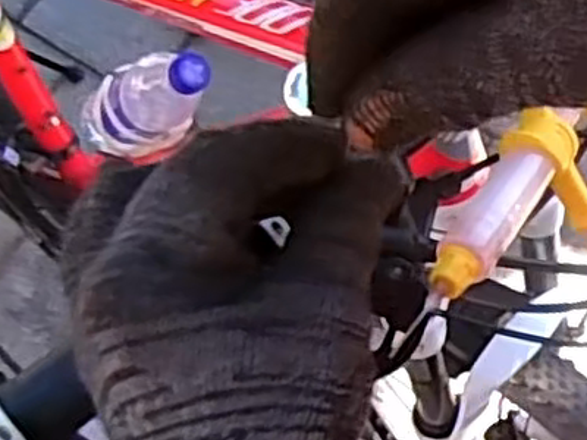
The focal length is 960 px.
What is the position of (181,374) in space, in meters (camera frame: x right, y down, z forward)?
(-0.031, 0.043, 0.272)

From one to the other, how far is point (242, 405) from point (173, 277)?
0.135 feet

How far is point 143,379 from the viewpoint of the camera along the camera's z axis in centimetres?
27.3

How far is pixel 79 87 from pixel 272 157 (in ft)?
4.27

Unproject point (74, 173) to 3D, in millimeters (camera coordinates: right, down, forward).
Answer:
(-246, -52, 1117)

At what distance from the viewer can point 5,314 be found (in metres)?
1.41

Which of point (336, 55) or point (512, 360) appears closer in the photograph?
point (336, 55)

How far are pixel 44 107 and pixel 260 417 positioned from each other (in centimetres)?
82.2

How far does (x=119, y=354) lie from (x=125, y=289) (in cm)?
1.8

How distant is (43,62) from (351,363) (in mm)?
1309

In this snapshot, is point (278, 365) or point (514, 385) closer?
point (278, 365)

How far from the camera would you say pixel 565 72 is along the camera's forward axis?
0.805 ft

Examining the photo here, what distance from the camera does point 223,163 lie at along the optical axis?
29.2cm

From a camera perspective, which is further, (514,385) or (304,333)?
(514,385)

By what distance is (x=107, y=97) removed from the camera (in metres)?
0.86

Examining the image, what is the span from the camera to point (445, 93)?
0.859ft

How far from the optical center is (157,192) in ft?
0.94

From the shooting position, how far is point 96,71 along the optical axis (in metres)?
1.55

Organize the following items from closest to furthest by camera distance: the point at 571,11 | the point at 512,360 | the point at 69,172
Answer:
the point at 571,11 < the point at 512,360 < the point at 69,172

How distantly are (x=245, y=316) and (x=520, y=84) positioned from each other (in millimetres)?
102

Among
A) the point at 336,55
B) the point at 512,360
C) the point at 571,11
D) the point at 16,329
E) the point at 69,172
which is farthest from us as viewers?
the point at 16,329

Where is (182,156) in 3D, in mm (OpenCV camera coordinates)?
(-33, -19, 291)

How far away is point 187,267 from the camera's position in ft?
0.91
